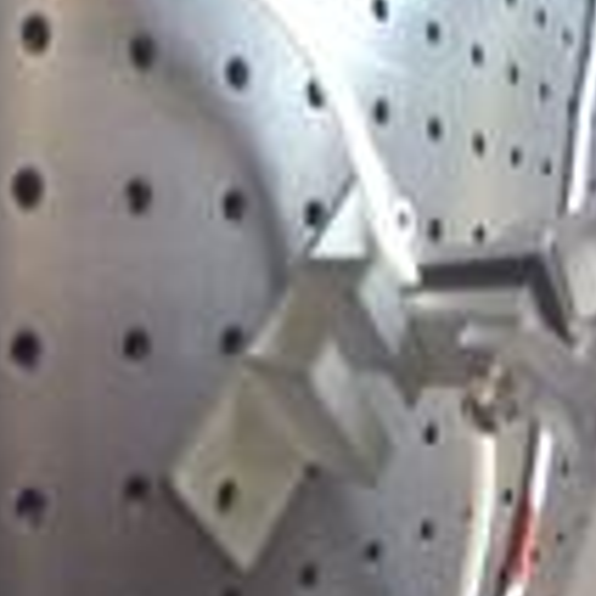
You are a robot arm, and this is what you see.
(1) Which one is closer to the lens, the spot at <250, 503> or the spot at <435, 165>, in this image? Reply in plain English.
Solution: The spot at <250, 503> is nearer the lens.
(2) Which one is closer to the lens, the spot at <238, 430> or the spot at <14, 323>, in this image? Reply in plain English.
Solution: The spot at <14, 323> is nearer the lens.
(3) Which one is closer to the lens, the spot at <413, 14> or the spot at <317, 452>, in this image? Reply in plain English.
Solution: The spot at <317, 452> is nearer the lens.
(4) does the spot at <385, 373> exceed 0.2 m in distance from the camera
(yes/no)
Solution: No
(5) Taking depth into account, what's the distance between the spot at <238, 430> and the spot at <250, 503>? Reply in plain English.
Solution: Close to 0.014 m.
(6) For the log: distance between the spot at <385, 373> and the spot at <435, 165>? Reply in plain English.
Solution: The distance is about 0.068 m.
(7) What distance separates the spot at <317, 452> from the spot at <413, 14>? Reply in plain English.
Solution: I get 0.108 m.
